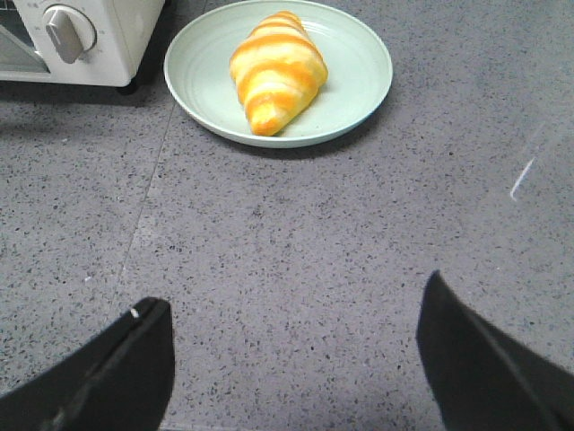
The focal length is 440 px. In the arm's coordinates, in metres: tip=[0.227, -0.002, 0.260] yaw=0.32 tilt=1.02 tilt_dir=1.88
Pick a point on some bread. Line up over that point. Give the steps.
Bread: at (278, 69)
Spot straight below the gripper: below the image
Error right in the image ≈ -0.007 m
Error up in the image ≈ 0.257 m
Image right, in the arm's axes = (cos(yaw), sin(yaw)) = (cos(0.32), sin(0.32)) = (0.949, 0.315)
Image up, in the arm's axes = (-sin(yaw), cos(yaw)) = (-0.315, 0.949)
Move = error right * image right + error up * image up = -0.007 * (0.949, 0.315) + 0.257 * (-0.315, 0.949) = (-0.088, 0.242) m
New position = tip + move = (0.227, -0.002) + (-0.088, 0.242) = (0.139, 0.240) m
Length of the move = sqrt((-0.088)^2 + 0.242^2) = 0.258 m
Lined up before the move (within 0.02 m)? 0.258 >= 0.02, so no
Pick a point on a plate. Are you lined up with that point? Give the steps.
Plate: at (355, 54)
Spot straight below the gripper: below the image
Error right in the image ≈ 0.064 m
Error up in the image ≈ 0.324 m
Image right, in the arm's axes = (cos(yaw), sin(yaw)) = (cos(0.32), sin(0.32)) = (0.949, 0.315)
Image up, in the arm's axes = (-sin(yaw), cos(yaw)) = (-0.315, 0.949)
Move = error right * image right + error up * image up = 0.064 * (0.949, 0.315) + 0.324 * (-0.315, 0.949) = (-0.041, 0.328) m
New position = tip + move = (0.227, -0.002) + (-0.041, 0.328) = (0.186, 0.326) m
Length of the move = sqrt((-0.041)^2 + 0.328^2) = 0.331 m
Lined up (within 0.02 m)? 0.331 >= 0.02, so no
